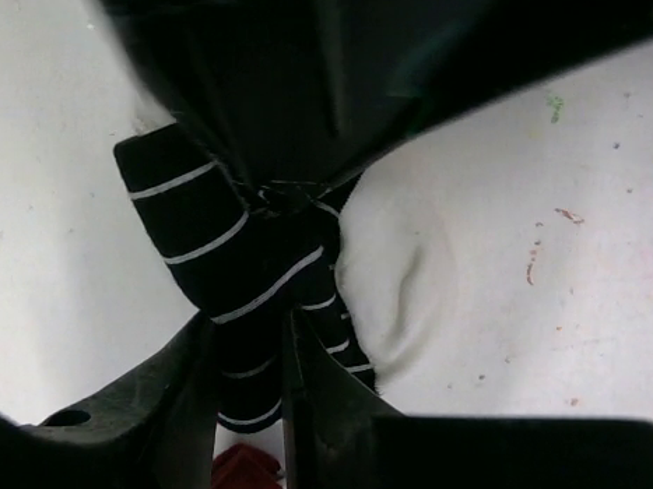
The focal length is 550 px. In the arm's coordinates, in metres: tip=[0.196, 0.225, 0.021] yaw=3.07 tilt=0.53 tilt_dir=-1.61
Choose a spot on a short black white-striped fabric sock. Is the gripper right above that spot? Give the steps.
Short black white-striped fabric sock: at (246, 266)
Going straight down, the gripper lands at: (251, 318)
Offset right in the image ≈ 0.000 m
Offset up in the image ≈ 0.023 m
Image right, in the arm's axes = (cos(yaw), sin(yaw)) = (cos(3.07), sin(3.07)) = (-0.997, 0.072)
Image up, in the arm's axes = (-sin(yaw), cos(yaw)) = (-0.072, -0.997)
Move = offset right × image right + offset up × image up = 0.000 × (-0.997, 0.072) + 0.023 × (-0.072, -0.997) = (-0.002, -0.023) m
New position = tip + move = (0.196, 0.225) + (-0.002, -0.023) = (0.194, 0.202) m
Distance to move = √((-0.002)² + (-0.023)²) = 0.023 m
Lined up (within 0.02 m)? 0.023 ≥ 0.02, so no
